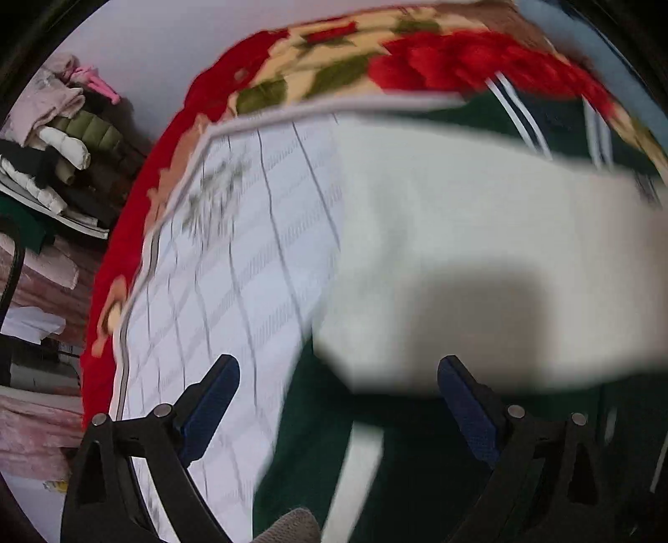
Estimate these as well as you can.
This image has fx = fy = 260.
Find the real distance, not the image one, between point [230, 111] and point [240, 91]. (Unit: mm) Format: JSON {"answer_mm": 90}
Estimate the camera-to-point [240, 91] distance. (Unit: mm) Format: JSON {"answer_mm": 450}
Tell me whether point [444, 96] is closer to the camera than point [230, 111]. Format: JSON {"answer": true}
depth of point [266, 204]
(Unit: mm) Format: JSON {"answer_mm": 286}
